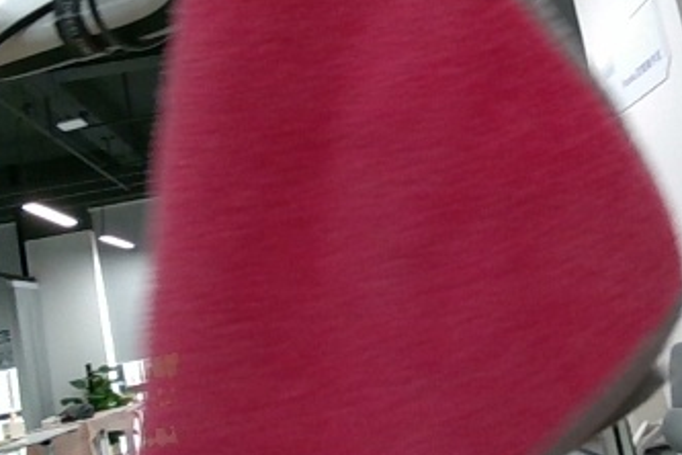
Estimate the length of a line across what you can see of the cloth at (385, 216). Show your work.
True size: about 8.7 cm
Opposite edges: (157, 203), (674, 233)
Apparent size = sqrt((674 - 157)^2 + (233 - 203)^2) = 518 px
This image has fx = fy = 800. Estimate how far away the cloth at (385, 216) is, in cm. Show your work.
Distance from the camera = focal length * true size / apparent size = 800 * 8.7 / 518 = 13.4 cm
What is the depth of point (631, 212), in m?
0.14
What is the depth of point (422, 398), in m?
0.13
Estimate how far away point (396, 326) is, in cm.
13.0
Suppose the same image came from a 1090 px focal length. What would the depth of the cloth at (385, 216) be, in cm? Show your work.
Distance from the camera = focal length * true size / apparent size = 1090 * 8.7 / 518 = 18.3 cm
